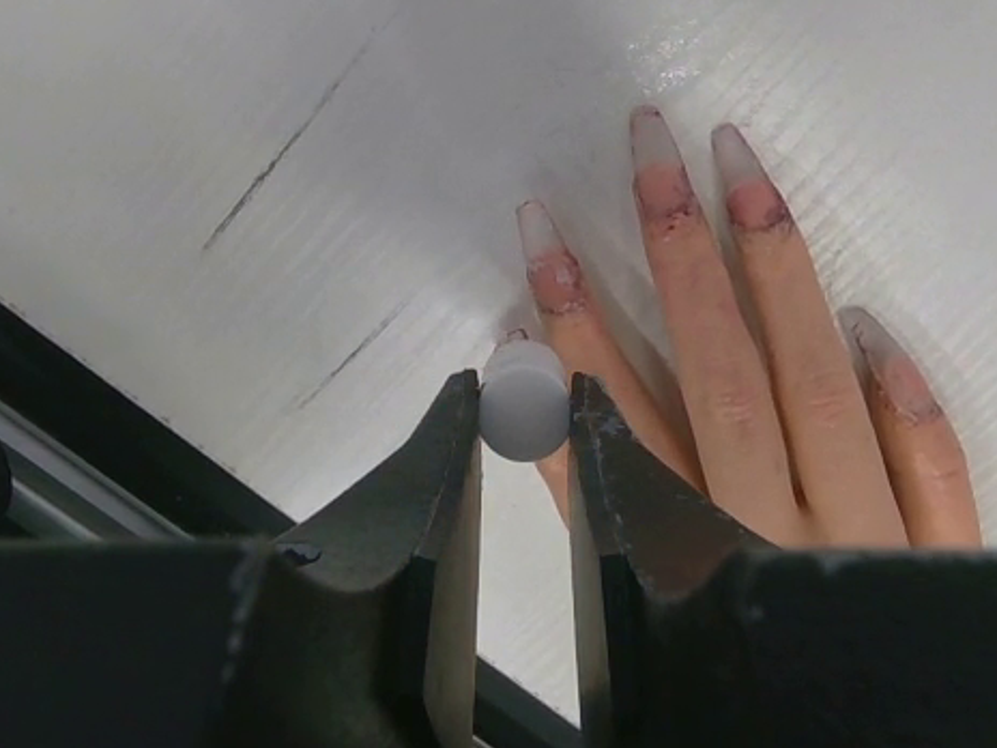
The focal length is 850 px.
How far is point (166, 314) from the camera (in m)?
0.191
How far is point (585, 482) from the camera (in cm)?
9.6
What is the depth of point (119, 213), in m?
0.183
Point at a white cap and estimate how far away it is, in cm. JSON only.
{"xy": [525, 403], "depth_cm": 13.7}
